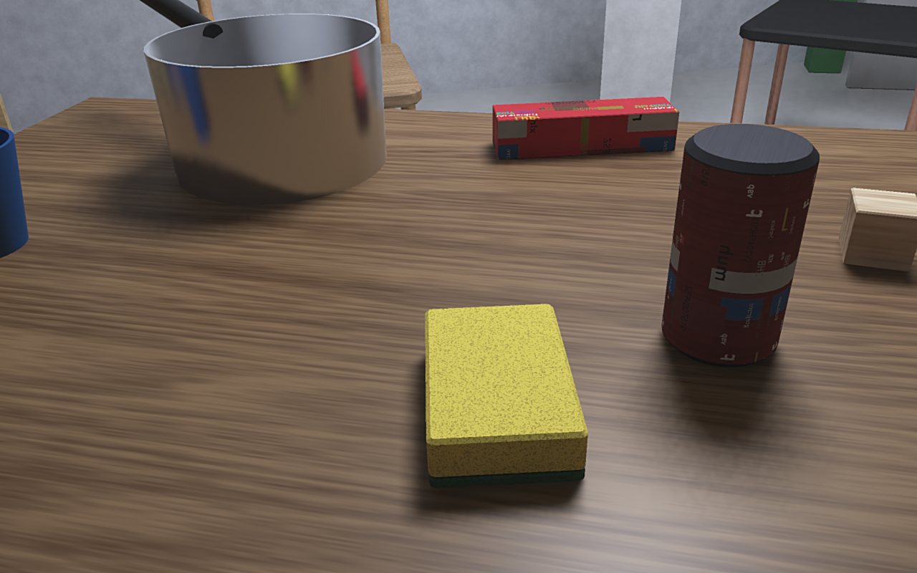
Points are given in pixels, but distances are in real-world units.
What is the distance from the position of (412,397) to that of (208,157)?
12.71 inches

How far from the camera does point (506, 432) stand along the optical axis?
1.139ft

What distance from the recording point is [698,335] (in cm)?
42.6

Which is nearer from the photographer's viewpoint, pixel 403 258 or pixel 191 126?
pixel 403 258

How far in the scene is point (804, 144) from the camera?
15.37 inches

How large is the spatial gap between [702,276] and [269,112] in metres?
0.363

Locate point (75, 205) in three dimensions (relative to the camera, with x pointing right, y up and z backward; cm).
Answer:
(-32.5, 6.9, -65.2)

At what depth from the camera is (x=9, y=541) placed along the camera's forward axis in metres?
0.338

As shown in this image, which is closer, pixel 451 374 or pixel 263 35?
pixel 451 374

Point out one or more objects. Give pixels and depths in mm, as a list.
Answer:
- sponge (500, 398): 368 mm
- box (584, 127): 704 mm

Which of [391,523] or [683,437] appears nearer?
[391,523]

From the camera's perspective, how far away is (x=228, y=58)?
751mm

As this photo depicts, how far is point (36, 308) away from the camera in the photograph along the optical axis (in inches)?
20.02

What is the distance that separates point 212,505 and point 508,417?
14.2 cm

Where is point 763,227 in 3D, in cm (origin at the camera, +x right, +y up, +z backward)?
(15.2, 3.0, -38.3)

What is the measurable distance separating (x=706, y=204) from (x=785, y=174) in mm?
39

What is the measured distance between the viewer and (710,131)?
1.347ft

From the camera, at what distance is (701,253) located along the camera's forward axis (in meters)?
0.404
